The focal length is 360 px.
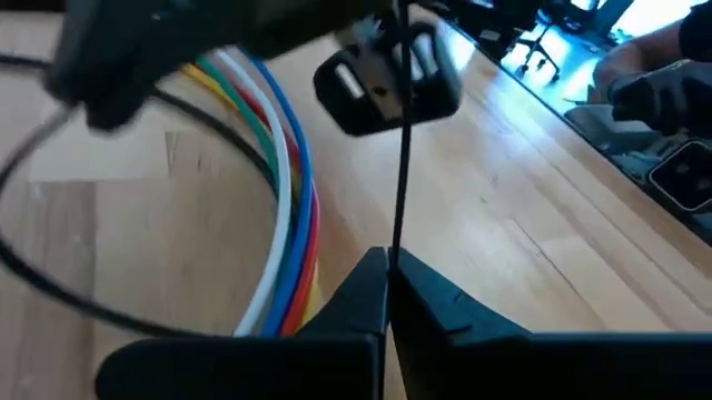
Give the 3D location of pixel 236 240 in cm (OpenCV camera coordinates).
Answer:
(-4.5, 1.4, 13.4)

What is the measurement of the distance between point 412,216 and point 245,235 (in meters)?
0.081

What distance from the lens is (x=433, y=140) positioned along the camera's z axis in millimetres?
242

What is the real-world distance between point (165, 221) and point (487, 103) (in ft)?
0.951

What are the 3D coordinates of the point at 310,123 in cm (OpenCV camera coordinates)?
(-2.7, -4.6, 20.7)

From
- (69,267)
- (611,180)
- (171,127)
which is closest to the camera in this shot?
(69,267)

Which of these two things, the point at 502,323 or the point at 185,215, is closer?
the point at 502,323

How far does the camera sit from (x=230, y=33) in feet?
0.257

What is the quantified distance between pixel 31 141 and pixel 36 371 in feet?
0.294

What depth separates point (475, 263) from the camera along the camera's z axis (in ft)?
0.557

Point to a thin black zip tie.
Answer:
[403, 167]

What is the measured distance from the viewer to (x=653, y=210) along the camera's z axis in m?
0.290

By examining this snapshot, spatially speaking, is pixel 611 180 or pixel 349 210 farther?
pixel 611 180

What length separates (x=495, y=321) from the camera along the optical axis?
6.3 centimetres

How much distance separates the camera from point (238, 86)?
0.622 ft

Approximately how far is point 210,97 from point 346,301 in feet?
0.524

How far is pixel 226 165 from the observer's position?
0.523ft

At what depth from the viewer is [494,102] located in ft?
1.102
